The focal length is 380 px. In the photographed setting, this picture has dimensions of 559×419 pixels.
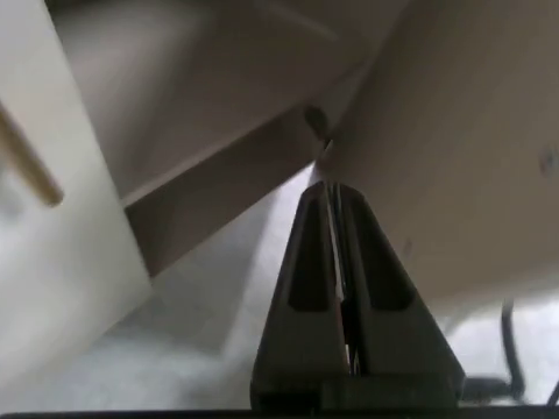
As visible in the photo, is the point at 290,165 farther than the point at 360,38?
Yes

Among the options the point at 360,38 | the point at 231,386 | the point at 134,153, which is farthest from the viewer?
the point at 231,386

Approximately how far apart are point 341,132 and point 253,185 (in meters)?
0.18

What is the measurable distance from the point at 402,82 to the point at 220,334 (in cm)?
52.2

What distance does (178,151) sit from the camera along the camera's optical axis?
38.8cm

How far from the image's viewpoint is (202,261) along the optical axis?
0.74 m

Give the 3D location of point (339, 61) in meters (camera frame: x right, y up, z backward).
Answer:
(0.080, 0.197, -0.503)

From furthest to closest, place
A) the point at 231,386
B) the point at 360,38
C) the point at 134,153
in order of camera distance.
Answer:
1. the point at 231,386
2. the point at 360,38
3. the point at 134,153

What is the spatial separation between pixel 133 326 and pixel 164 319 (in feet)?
0.17

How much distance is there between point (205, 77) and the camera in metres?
0.43

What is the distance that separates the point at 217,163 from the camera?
0.69 metres

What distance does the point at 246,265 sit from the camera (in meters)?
0.76

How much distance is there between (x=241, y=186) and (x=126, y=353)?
0.34m

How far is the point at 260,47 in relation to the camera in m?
0.47

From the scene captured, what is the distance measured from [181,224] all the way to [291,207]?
0.28m

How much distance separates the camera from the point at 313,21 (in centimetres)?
51.3

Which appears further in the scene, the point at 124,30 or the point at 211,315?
the point at 211,315

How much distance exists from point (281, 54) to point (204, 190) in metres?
0.28

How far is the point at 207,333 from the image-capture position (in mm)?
695

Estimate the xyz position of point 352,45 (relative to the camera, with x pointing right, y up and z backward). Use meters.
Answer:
(0.099, 0.221, -0.510)

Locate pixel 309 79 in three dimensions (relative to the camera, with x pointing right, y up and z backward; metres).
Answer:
(0.038, 0.162, -0.474)

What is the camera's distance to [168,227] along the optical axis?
621 mm
